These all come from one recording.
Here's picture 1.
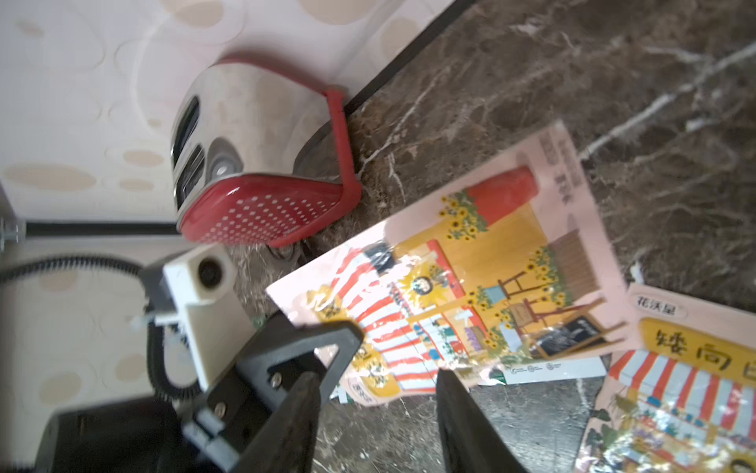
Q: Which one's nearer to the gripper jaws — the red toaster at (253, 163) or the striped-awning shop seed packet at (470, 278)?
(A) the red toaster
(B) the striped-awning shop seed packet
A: B
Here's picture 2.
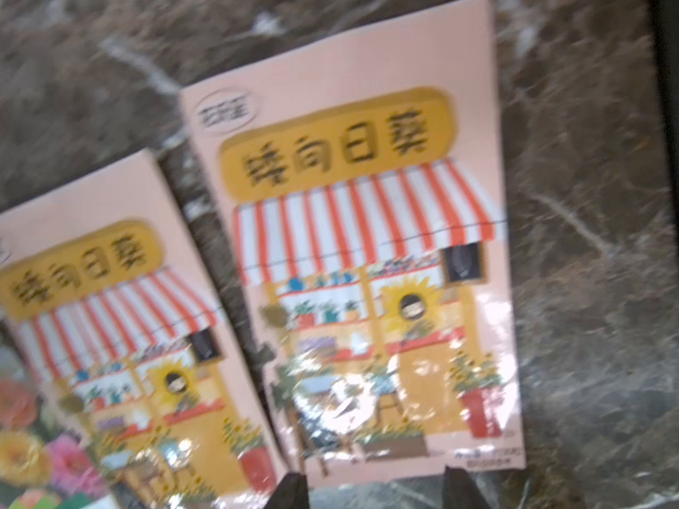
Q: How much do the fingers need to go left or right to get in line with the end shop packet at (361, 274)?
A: 0.2 in to the left
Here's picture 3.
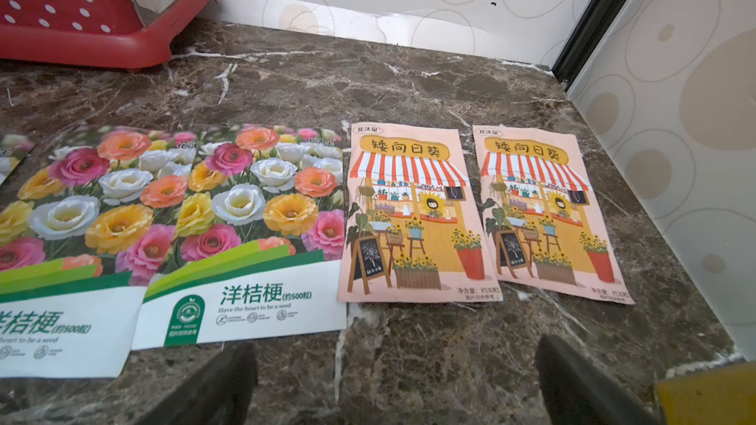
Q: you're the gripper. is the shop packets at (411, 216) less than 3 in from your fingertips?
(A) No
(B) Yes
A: A
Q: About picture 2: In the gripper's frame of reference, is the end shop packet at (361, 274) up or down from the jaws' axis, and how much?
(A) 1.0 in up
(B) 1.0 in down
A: A
